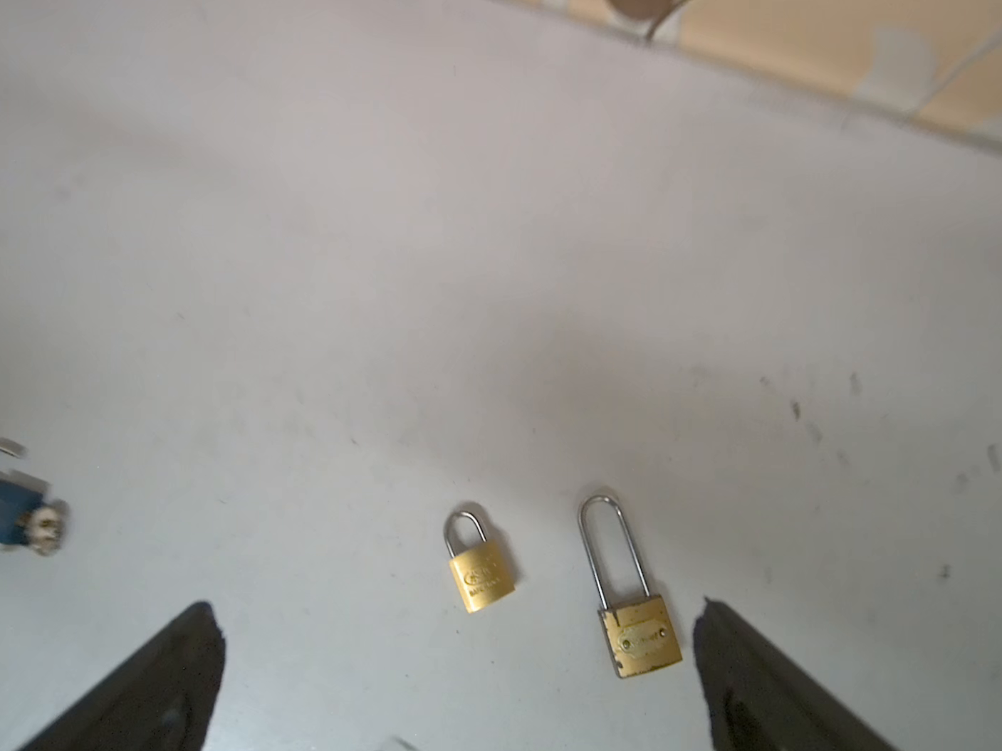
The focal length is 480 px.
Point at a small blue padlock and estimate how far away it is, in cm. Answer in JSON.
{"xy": [16, 517], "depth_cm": 23.8}
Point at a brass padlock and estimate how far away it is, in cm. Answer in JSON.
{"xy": [481, 571], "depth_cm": 22.7}
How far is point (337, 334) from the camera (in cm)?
28.1
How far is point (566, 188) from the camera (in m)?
0.313
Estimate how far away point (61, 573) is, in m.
0.239
